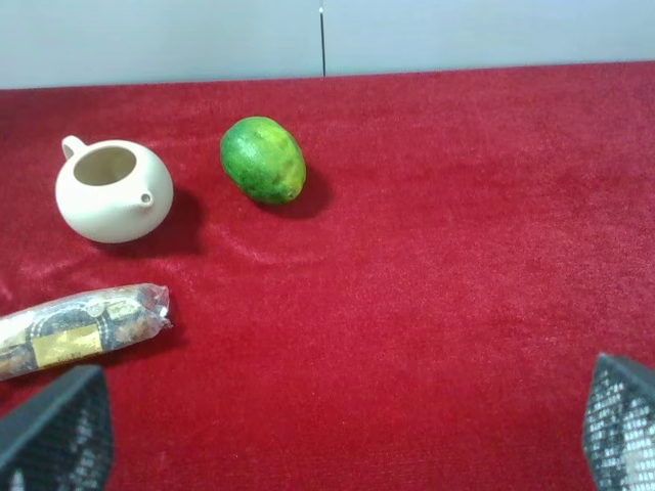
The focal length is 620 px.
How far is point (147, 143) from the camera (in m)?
0.598
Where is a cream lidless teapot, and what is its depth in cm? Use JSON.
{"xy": [111, 190], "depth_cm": 47.0}
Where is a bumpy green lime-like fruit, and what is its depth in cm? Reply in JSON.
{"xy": [263, 160], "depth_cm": 49.7}
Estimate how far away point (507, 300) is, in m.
0.469
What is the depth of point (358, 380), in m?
0.427
